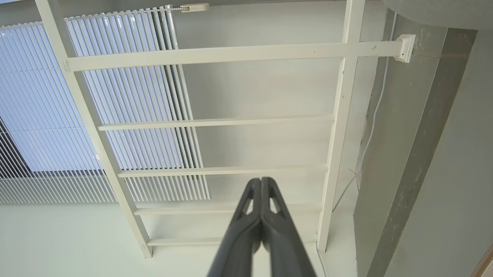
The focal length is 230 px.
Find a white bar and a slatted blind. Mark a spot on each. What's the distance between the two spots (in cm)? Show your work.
White bar: pixel (211, 122), depth ≈ 76.4 cm
Slatted blind: pixel (27, 158), depth ≈ 118.1 cm
Difference across the image ≈ 108.0 cm
Depth difference = 118.1 − 76.4 = 41.7 cm
Distance = √(difference across the image² + depth difference²) = √(108.0² + 41.7²) = 115.8 cm
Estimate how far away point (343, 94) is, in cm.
69.8
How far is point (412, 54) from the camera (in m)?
0.62
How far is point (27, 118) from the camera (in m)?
1.06
